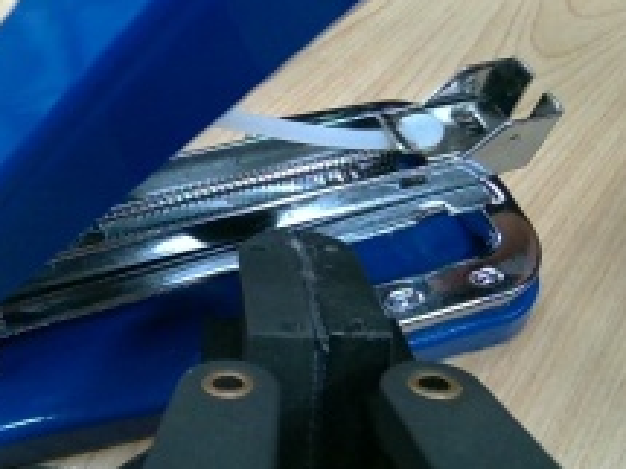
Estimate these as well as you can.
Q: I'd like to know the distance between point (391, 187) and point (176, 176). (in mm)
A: 39
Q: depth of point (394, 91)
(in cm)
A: 17.8
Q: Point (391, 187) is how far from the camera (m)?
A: 0.118
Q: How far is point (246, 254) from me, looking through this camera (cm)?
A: 8.6
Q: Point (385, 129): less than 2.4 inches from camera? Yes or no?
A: no
